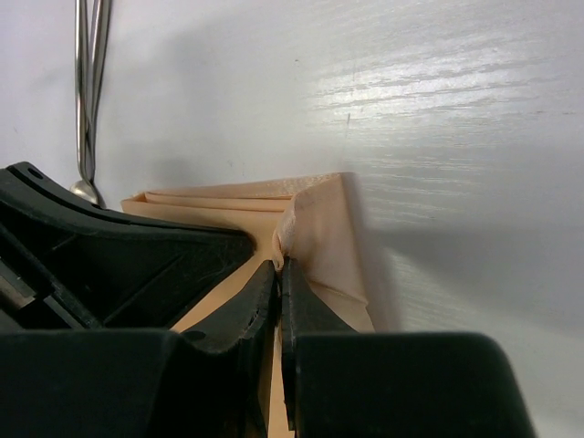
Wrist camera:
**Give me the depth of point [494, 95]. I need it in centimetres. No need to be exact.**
Estimated at 11 cm.

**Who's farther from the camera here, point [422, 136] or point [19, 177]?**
Looks like point [19, 177].

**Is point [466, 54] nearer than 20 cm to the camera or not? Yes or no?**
Yes.

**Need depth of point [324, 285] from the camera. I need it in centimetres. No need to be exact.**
Close to 15 cm.

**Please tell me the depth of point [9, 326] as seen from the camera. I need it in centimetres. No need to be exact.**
Somewhere near 14 cm.

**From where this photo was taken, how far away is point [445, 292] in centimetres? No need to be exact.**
Looks like 14 cm.

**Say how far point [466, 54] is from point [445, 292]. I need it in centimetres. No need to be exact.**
Just about 9 cm.

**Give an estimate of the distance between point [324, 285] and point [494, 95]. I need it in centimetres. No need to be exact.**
Just about 9 cm.

